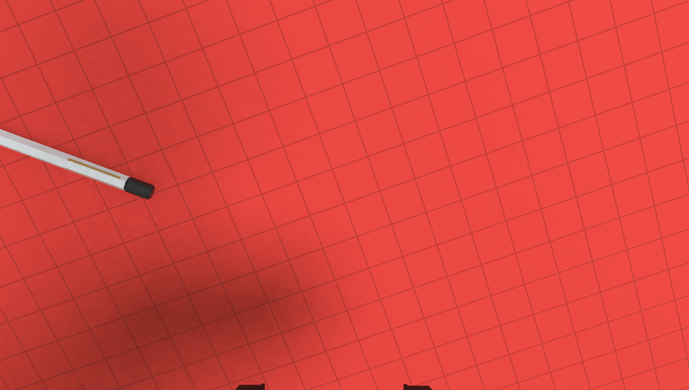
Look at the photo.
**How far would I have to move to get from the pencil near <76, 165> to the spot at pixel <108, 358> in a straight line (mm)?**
Somewhere around 110 mm.

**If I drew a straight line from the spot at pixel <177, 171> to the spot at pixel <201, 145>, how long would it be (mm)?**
Straight line: 18 mm.

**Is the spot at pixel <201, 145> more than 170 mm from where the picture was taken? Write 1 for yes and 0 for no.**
1

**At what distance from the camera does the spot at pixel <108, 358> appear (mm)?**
That's 298 mm.

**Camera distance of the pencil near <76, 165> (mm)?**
It's roughly 264 mm from the lens.

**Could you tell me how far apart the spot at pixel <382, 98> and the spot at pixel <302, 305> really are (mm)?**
They're about 118 mm apart.

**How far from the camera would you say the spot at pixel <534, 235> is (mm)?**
Estimated at 288 mm.

